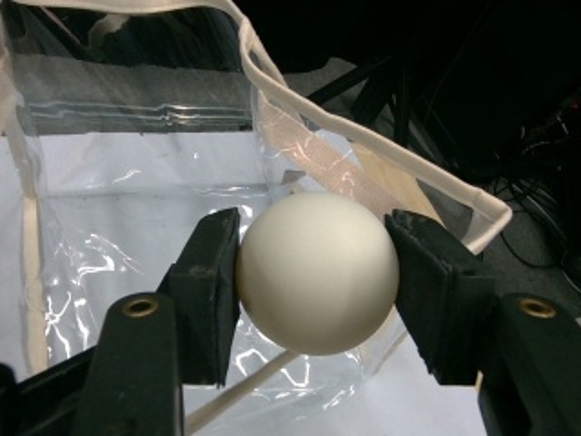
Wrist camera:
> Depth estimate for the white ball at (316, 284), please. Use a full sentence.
The distance between the lens and the white ball at (316, 284) is 8cm.
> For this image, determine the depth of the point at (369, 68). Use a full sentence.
The distance between the lens and the point at (369, 68) is 134cm.
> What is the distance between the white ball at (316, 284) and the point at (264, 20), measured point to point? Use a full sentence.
In the real scene, the white ball at (316, 284) and the point at (264, 20) are separated by 120cm, point to point.
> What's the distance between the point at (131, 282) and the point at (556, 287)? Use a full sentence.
A string stretched from the point at (131, 282) to the point at (556, 287) would measure 152cm.
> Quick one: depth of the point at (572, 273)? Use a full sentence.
Seen from the camera, the point at (572, 273) lies at a depth of 143cm.
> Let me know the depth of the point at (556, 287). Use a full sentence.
The point at (556, 287) has a depth from the camera of 138cm.
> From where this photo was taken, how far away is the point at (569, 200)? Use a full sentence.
In this image, the depth of the point at (569, 200) is roughly 149cm.
